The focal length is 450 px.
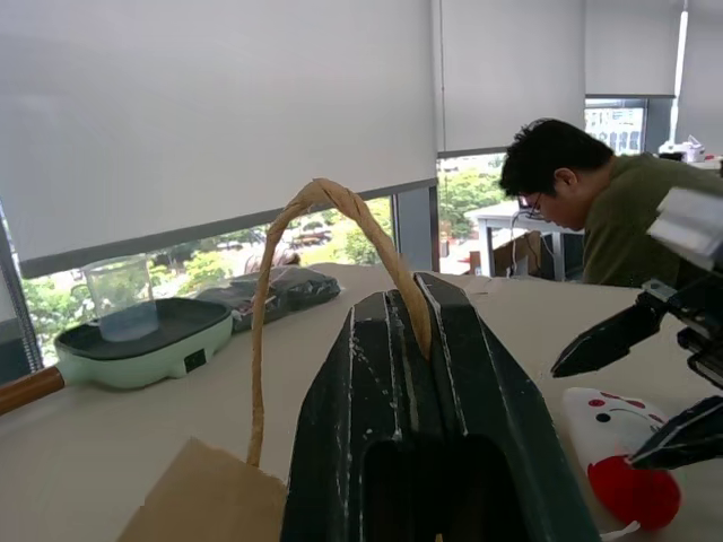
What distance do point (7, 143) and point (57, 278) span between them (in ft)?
0.701

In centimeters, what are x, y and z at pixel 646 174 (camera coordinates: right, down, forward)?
(55.8, -19.4, 87.3)

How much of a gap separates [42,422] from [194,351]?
15.9 centimetres

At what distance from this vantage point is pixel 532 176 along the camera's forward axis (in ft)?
3.240

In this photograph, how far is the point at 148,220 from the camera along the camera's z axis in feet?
2.674

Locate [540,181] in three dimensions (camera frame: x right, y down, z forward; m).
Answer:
(0.391, -0.203, 0.984)

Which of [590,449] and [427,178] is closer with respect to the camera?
[590,449]

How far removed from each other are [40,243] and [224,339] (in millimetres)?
370

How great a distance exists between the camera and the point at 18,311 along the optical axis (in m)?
0.660

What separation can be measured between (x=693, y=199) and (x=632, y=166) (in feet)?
2.659

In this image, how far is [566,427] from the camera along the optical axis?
1.157ft

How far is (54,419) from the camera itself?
0.449 metres

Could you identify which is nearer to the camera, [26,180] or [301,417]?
[301,417]

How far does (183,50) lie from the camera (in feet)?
2.733

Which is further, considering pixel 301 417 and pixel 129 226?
pixel 129 226

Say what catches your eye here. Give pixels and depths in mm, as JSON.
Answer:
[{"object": "white plush toy", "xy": [615, 457], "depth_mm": 253}]

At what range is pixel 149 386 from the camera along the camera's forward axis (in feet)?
1.631

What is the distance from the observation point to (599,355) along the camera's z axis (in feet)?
0.958
